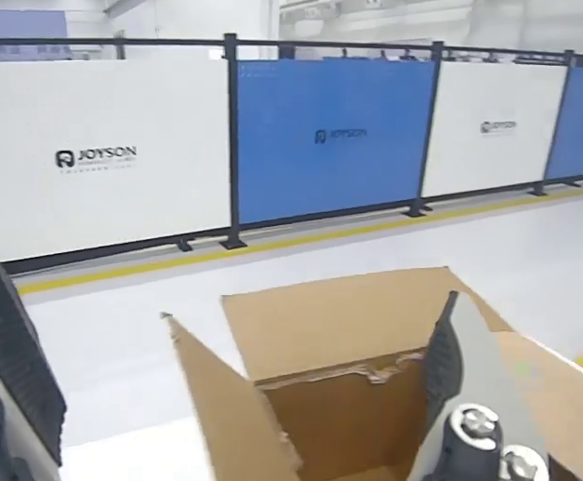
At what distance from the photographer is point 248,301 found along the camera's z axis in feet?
1.550

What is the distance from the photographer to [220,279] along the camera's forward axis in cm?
233.5

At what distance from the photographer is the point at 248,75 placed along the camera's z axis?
8.217 ft

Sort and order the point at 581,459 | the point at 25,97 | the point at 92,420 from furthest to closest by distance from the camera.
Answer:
the point at 25,97, the point at 92,420, the point at 581,459

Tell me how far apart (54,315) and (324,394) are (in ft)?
6.087

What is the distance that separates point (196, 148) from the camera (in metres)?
2.476

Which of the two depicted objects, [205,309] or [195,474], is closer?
[195,474]

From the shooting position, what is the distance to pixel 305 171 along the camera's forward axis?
113.73 inches

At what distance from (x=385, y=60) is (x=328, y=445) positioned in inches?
110.66

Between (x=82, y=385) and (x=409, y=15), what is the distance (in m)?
6.857

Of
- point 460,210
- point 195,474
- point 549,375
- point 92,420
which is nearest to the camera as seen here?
point 549,375

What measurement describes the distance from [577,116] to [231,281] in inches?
125.92

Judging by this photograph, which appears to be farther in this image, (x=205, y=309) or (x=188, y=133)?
(x=188, y=133)

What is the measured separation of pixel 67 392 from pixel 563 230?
10.386 feet

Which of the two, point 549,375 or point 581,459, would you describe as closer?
point 581,459

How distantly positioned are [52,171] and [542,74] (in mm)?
3414

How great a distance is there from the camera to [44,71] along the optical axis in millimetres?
1941

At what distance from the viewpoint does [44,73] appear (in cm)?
194.3

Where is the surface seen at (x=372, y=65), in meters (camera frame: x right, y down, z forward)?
(0.482, -1.057, 2.855)

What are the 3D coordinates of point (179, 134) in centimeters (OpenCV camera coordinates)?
(-59.9, -57.7, 239.5)

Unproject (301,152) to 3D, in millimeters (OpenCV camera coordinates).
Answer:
(61, -542, 2828)

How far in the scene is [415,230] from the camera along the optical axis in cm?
313.4

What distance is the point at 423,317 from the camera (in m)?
0.503
